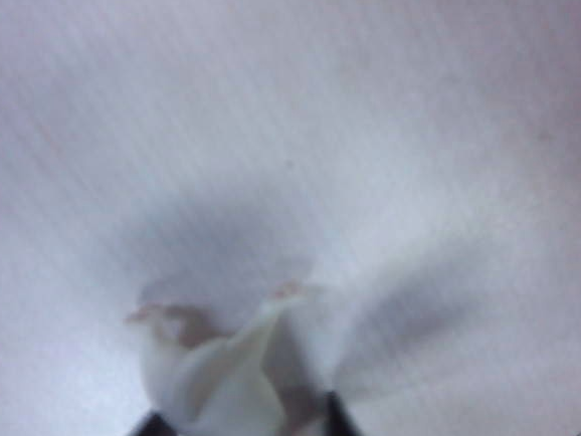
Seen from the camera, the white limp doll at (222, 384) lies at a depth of 0.090 m.
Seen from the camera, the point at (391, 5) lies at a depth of 0.079 m.
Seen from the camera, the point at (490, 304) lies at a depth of 0.099 m.
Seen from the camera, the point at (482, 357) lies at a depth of 0.103 m.
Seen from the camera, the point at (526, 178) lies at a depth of 0.089 m.
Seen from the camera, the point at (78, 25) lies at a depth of 0.080 m.
